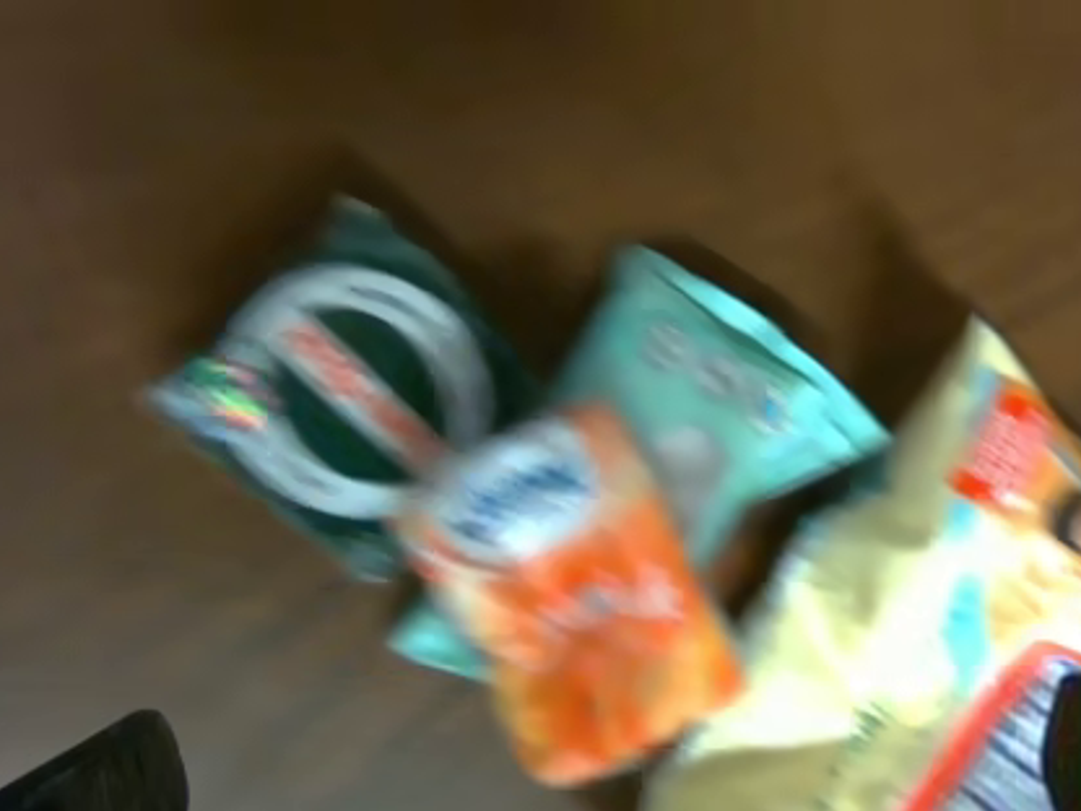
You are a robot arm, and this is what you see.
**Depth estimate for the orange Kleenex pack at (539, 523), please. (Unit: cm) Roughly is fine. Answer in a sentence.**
The depth of the orange Kleenex pack at (539, 523) is 17 centimeters.

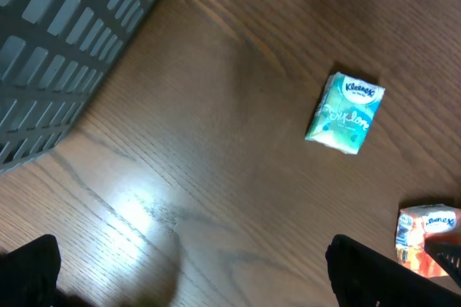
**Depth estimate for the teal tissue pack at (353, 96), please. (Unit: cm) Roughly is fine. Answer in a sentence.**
The depth of the teal tissue pack at (353, 96) is 28 centimeters.

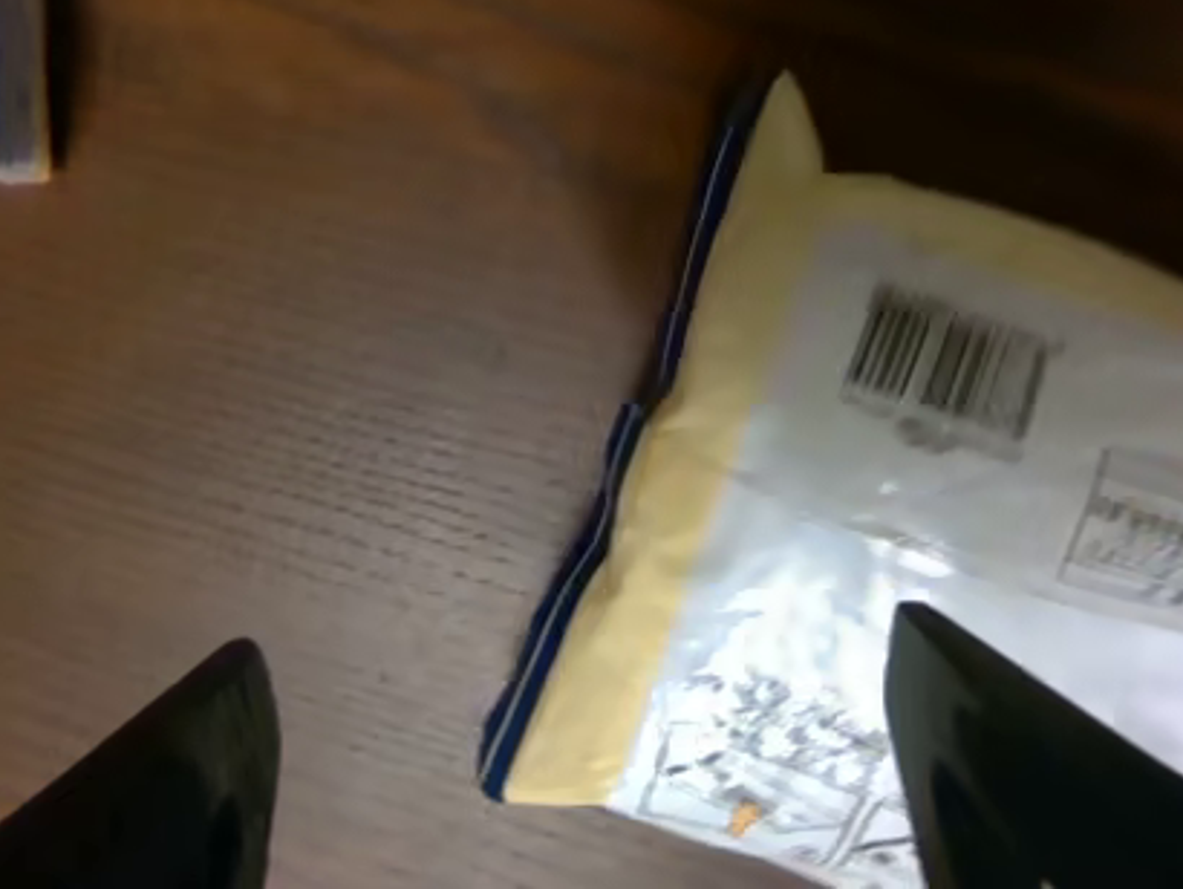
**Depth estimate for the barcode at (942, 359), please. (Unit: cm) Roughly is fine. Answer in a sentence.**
The depth of the barcode at (942, 359) is 14 centimeters.

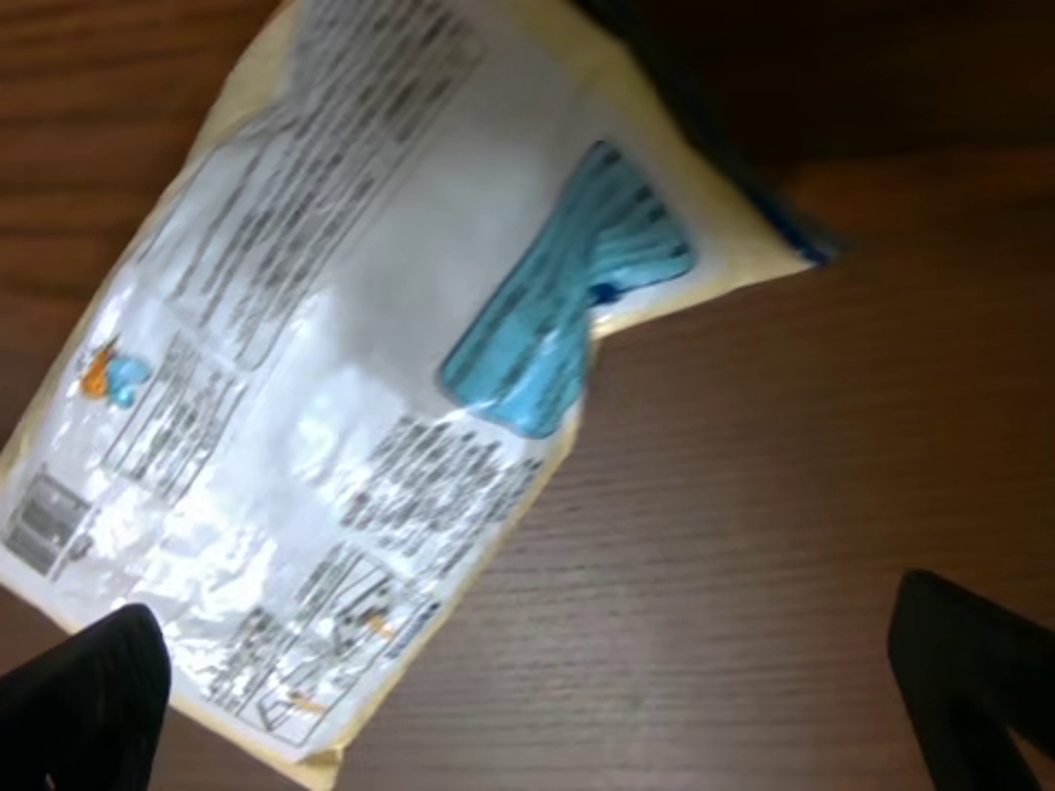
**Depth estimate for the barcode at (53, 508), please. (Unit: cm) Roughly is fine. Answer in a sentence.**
The depth of the barcode at (53, 508) is 17 centimeters.

